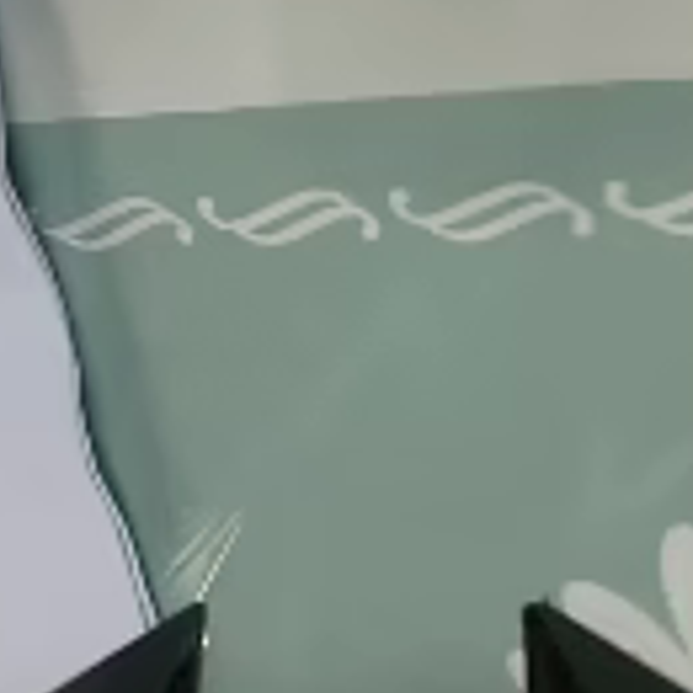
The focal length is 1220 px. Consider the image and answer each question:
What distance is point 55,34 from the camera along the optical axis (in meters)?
0.22

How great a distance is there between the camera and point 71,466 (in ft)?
0.85

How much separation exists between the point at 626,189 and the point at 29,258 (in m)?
0.12

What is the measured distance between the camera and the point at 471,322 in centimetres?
21.6

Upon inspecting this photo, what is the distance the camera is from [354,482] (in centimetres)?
23.8

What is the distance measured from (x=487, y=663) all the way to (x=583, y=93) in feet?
0.38

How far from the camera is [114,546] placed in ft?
0.86

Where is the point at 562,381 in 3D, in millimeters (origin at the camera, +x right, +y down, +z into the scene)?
(38, 6, 214)

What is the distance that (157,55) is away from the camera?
21.6 cm

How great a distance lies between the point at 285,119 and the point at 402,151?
0.02 meters

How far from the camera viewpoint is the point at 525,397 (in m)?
0.22

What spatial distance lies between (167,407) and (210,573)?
0.04 meters

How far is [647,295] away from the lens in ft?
0.67

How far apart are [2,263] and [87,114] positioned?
0.132 feet

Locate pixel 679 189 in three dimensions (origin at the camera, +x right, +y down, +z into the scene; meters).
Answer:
(0.053, -0.025, 0.195)

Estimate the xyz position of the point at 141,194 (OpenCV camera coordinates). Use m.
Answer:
(-0.038, -0.028, 0.230)

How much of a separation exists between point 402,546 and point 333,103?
0.287 feet

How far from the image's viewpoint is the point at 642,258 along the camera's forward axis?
20.1 cm
